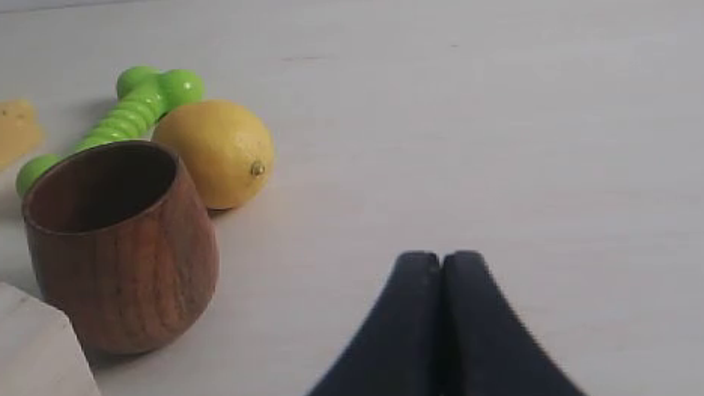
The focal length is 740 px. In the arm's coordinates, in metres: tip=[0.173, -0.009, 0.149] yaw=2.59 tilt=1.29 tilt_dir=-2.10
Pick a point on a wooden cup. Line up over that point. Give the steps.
Wooden cup: at (116, 241)
Where the gripper would land: below the image
Gap right in the image ≈ -0.130 m
Gap up in the image ≈ 0.123 m
Image right, in the arm's axes = (cos(yaw), sin(yaw)) = (cos(2.59), sin(2.59)) = (-0.852, 0.524)
Image up, in the arm's axes = (-sin(yaw), cos(yaw)) = (-0.524, -0.852)
Move = gap right × image right + gap up × image up = -0.130 × (-0.852, 0.524) + 0.123 × (-0.524, -0.852) = (0.046, -0.173) m
Goal = tip + move = (0.173, -0.009) + (0.046, -0.173) = (0.219, -0.182) m
Length of the move = √(0.046² + (-0.173)²) = 0.179 m
Lined up to begin with (within 0.02 m)? 0.179 ≥ 0.02, so no
